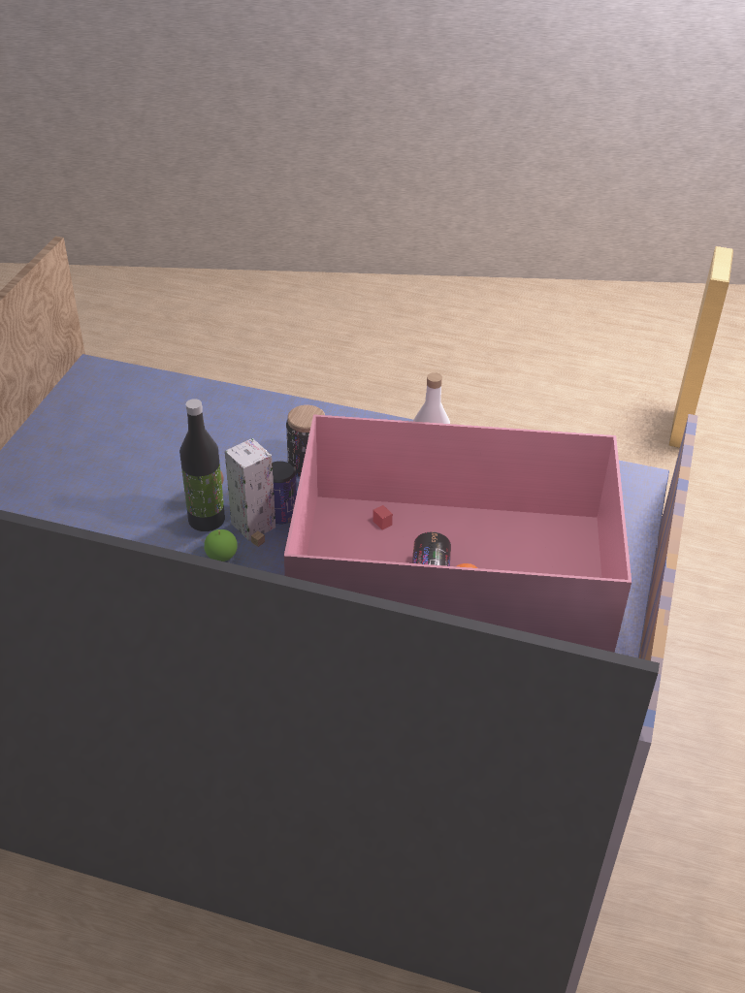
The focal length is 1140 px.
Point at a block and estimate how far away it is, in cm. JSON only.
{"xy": [382, 517], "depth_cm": 232.7}
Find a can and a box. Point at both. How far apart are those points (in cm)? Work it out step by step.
Can: at (284, 491), depth ≈ 229.6 cm
Box: at (250, 488), depth ≈ 223.3 cm
Offset across the image ≈ 6.2 cm
Depth offset = 229.6 − 223.3 = 6.3 cm
Total distance = √(offset across the image² + depth offset²) = √(6.2² + 6.3²) = 8.8 cm
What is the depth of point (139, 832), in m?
2.478
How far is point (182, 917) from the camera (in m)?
2.615
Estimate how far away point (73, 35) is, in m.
4.085
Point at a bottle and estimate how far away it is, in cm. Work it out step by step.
Location: (201, 473)
Opposite edges: (181, 467), (220, 462)
Span in the image = √((220 − 181)² + (467 − 462)²) = 39 px
Real span ≈ 7.6 cm
Distance = focal length × real span / span in the image = 1140 × 7.6 / 39 = 222.2 cm
